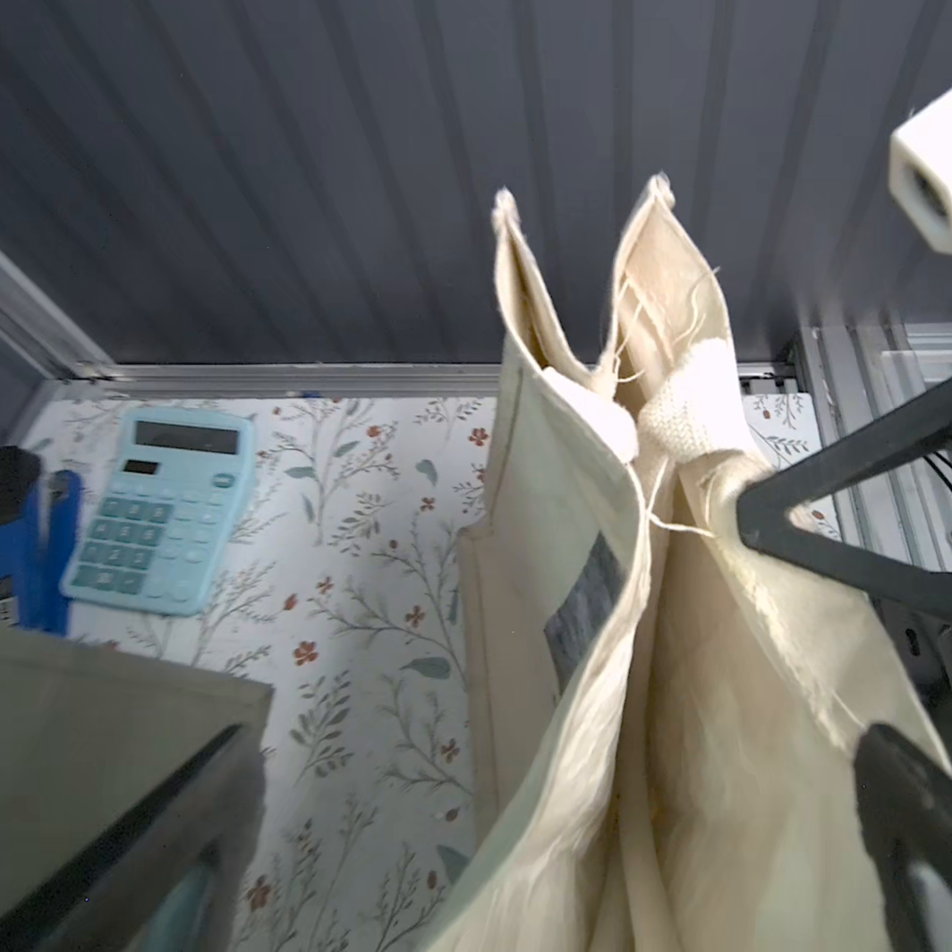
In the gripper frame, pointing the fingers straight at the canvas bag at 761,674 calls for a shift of 64 mm to the right and 63 mm down.
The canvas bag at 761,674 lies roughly 114 mm from the fingertips.
